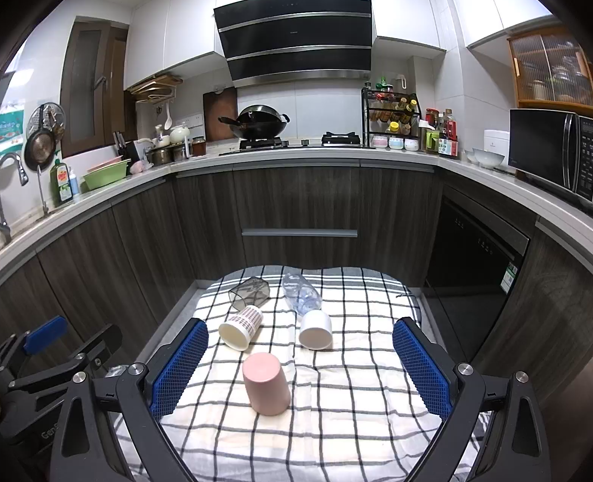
deeper object, point [287, 207] vs the pink cup at [265, 384] - Point [287, 207].
the wok at [260, 123] distance from lens - 1116 mm.
direct distance the checked cloth at [353, 402]–the dotted paper cup at [240, 327] - 260 mm.
depth reading for the white cup at [316, 329] - 425 mm.
